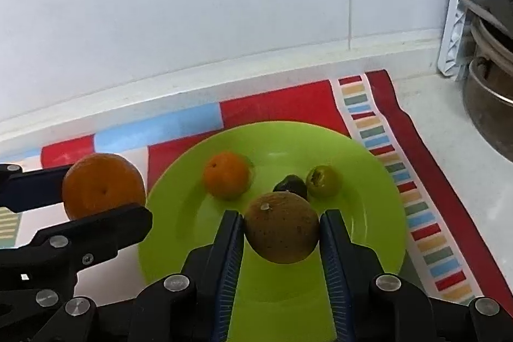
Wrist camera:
Prompt: checking depth order, the brownish speckled fruit at pixel (x=282, y=227) or the tangerine at pixel (x=227, y=174) nearer the camera?
Options: the brownish speckled fruit | the tangerine
Response: the brownish speckled fruit

Prompt: Width across the tangerine at pixel (x=227, y=174), please.
Options: 20 mm | 42 mm
Response: 42 mm

